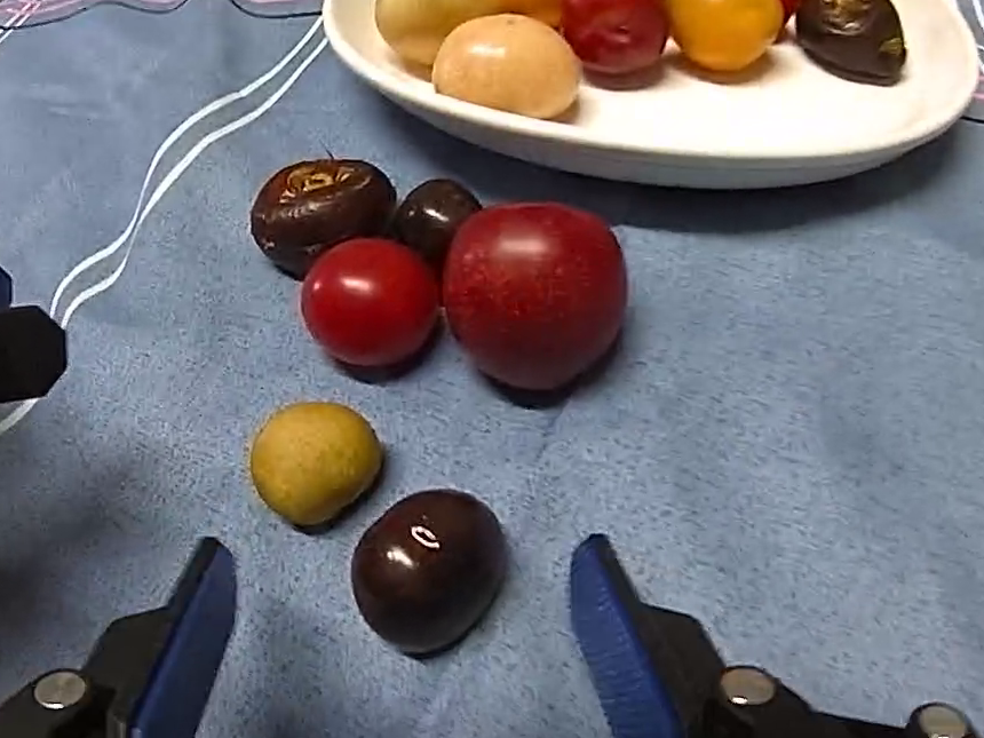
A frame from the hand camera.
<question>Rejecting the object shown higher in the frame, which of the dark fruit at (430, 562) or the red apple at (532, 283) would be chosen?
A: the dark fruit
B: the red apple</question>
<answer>A</answer>
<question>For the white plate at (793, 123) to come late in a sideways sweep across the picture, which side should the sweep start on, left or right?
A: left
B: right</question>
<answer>A</answer>
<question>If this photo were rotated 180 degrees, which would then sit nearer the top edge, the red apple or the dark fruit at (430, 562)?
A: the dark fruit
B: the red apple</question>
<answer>A</answer>
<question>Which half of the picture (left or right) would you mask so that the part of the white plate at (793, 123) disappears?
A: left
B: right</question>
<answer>B</answer>
